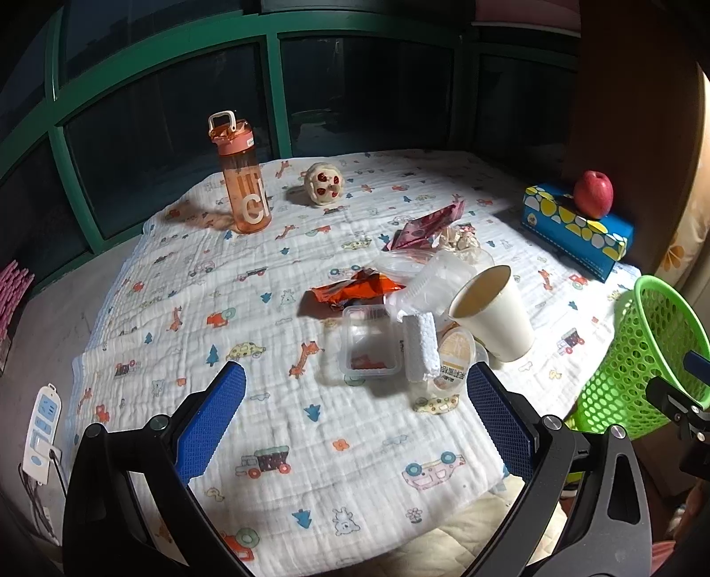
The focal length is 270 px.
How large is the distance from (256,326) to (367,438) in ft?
0.633

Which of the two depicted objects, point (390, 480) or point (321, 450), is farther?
point (321, 450)

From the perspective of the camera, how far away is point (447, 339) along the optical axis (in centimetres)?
25.6

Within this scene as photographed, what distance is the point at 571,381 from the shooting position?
229 millimetres

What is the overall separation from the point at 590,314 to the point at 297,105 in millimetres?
764

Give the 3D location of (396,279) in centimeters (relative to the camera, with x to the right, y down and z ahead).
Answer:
(4.8, -0.9, 33.6)

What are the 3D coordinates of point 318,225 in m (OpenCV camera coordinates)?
(-0.071, -0.114, 0.496)

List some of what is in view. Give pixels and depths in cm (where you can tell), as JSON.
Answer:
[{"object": "small lidded cup", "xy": [454, 360], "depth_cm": 23.4}, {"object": "white power strip", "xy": [40, 428]}, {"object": "small round toy", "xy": [325, 184], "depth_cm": 51.3}, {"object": "tipped white paper cup", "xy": [493, 312], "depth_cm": 22.3}, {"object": "clear plastic tray", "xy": [369, 343]}, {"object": "orange wrapper", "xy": [355, 290], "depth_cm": 32.5}]

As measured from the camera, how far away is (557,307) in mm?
312

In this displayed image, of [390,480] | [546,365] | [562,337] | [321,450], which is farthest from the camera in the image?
[562,337]

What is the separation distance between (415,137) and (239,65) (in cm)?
57.5

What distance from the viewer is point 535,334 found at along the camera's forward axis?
0.935 ft

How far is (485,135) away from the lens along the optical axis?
30.30 inches

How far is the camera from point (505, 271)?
23.9 centimetres

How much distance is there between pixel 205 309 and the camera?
0.350 metres

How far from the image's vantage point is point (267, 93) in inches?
20.46

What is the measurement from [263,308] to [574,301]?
0.451 meters

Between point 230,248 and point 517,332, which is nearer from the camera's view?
point 517,332
